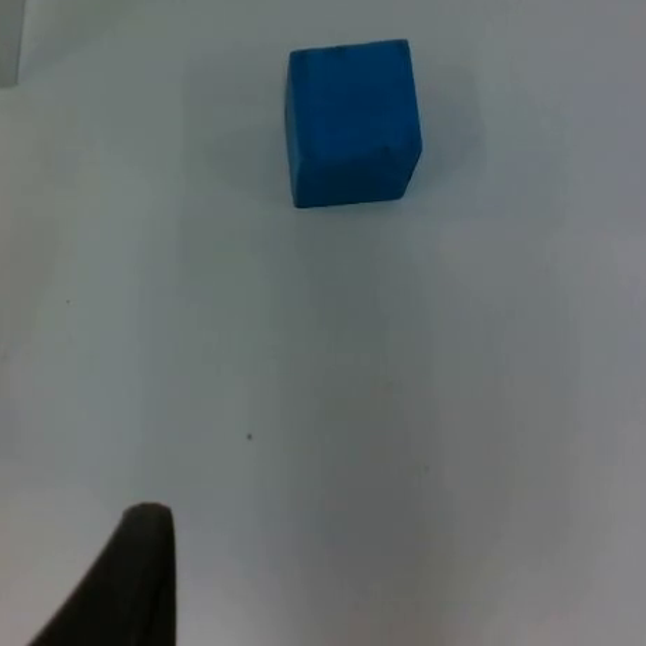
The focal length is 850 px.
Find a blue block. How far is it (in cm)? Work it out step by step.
Position in the image: (352, 123)
Opposite edges: (344, 46), (360, 203)
Span in pixels = sqrt((360 - 344)^2 + (203 - 46)^2) = 158 px
True span ≈ 6.7 cm
Distance from the camera = focal length * true span / span in pixels = 850 * 6.7 / 158 = 36.0 cm
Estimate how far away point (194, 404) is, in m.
0.365
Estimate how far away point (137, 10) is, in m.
0.422
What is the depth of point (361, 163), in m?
0.347
